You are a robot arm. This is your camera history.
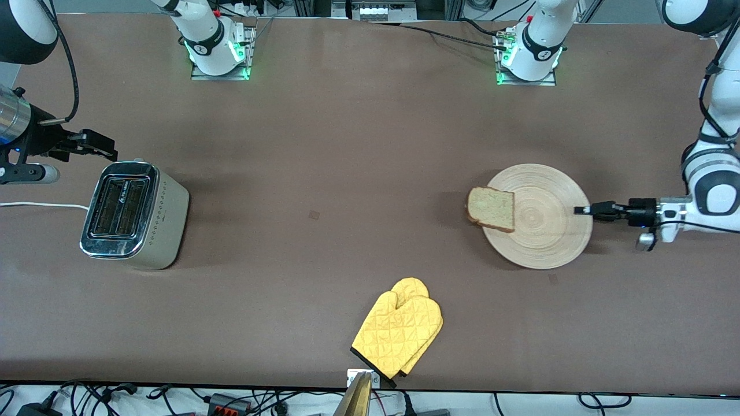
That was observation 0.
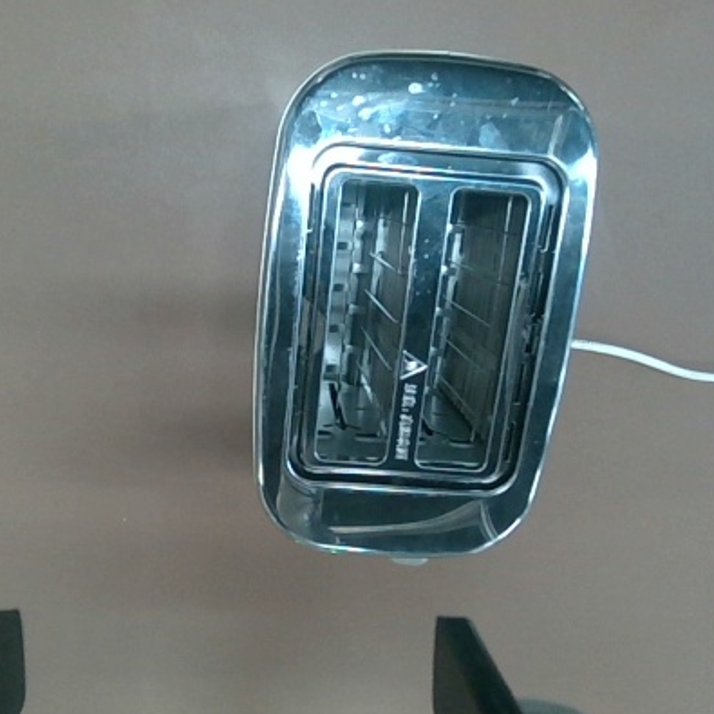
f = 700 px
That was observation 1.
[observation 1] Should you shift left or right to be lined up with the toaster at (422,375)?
right
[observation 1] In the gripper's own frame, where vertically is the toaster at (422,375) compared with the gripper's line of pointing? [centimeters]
3.9 cm up
